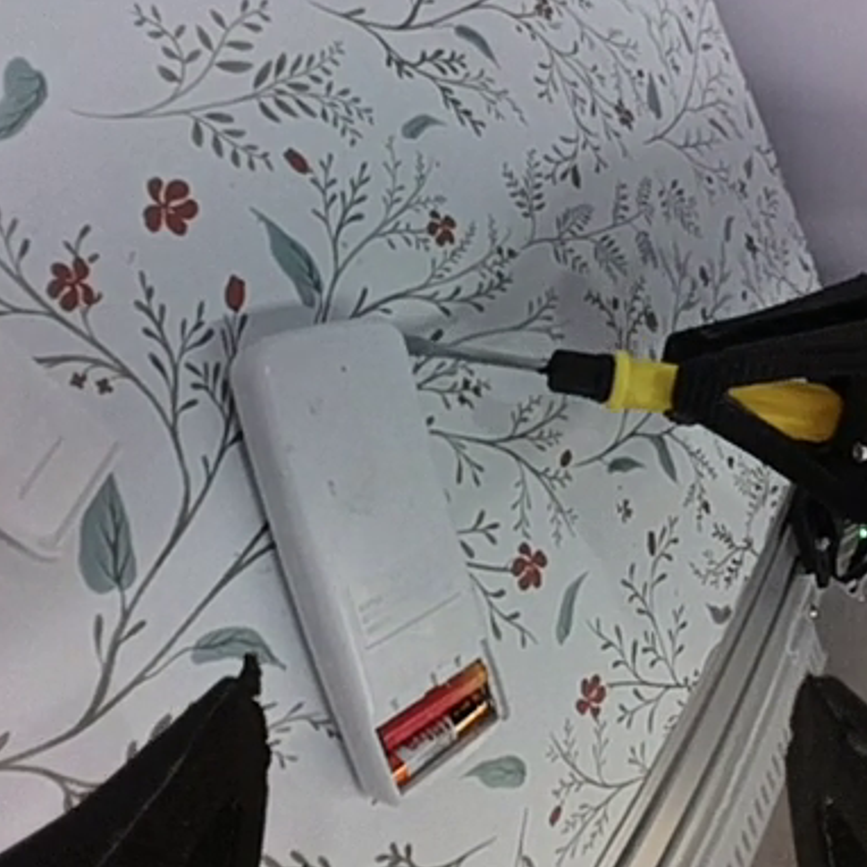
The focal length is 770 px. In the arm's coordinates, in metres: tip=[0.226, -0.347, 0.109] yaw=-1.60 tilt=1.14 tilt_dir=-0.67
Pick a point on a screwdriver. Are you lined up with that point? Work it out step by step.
Screwdriver: at (802, 409)
Going straight down, the gripper lands at: (163, 656)
Gap right in the image ≈ 0.150 m
Gap up in the image ≈ 0.075 m
Image right, in the arm's axes = (cos(yaw), sin(yaw)) = (cos(-1.60), sin(-1.60)) = (-0.029, -1.000)
Image up, in the arm's axes = (-sin(yaw), cos(yaw)) = (1.000, -0.029)
Move = gap right × image right + gap up × image up = 0.150 × (-0.029, -1.000) + 0.075 × (1.000, -0.029) = (0.071, -0.152) m
Goal = tip + move = (0.226, -0.347) + (0.071, -0.152) = (0.297, -0.499) m
Length of the move = √(0.071² + (-0.152)²) = 0.168 m
Lined up (within 0.02 m)? 0.168 ≥ 0.02, so no
